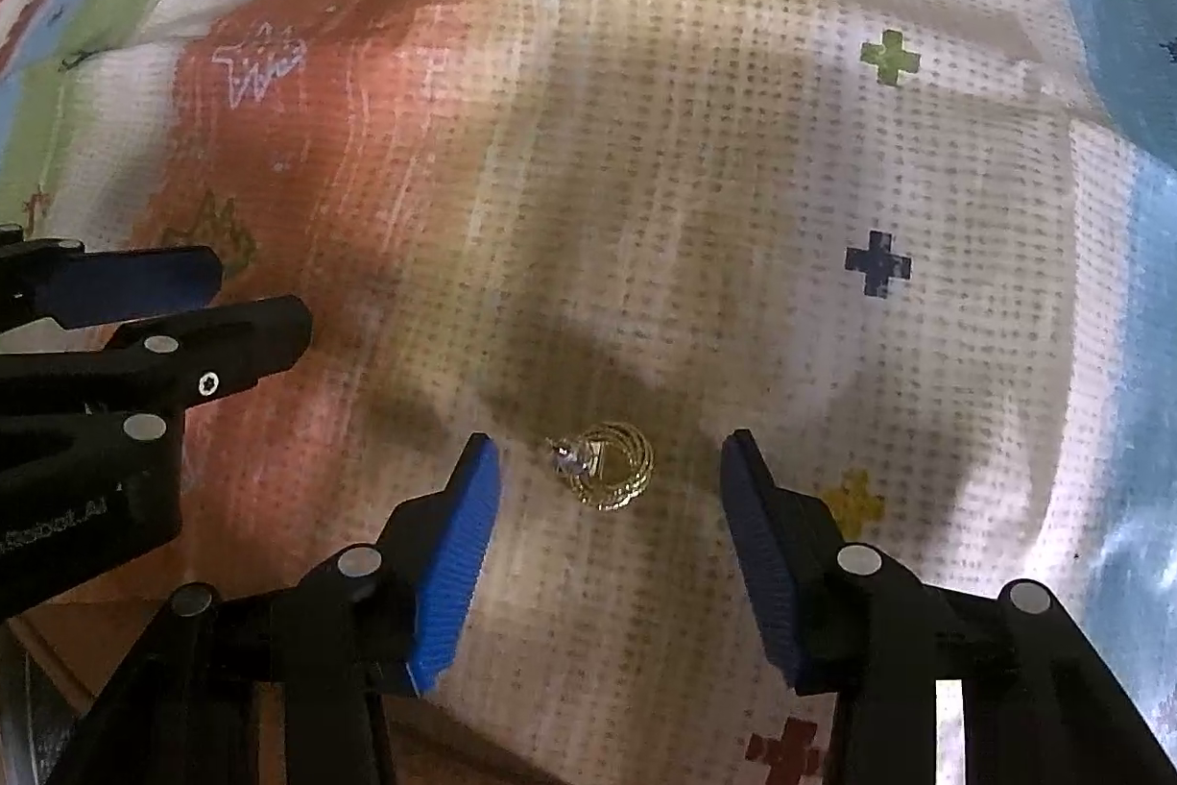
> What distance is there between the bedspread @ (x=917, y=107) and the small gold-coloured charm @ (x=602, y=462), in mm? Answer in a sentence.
The distance from the bedspread @ (x=917, y=107) to the small gold-coloured charm @ (x=602, y=462) is 118 millimetres.
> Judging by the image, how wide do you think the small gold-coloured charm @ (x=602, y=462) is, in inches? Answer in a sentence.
In reality, the small gold-coloured charm @ (x=602, y=462) is 0.8 inches wide.
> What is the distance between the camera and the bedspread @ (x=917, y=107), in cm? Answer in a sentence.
The bedspread @ (x=917, y=107) lies at roughly 13.3 centimetres from the camera.
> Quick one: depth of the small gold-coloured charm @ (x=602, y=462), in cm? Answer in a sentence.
The small gold-coloured charm @ (x=602, y=462) lies at roughly 12.6 centimetres from the camera.
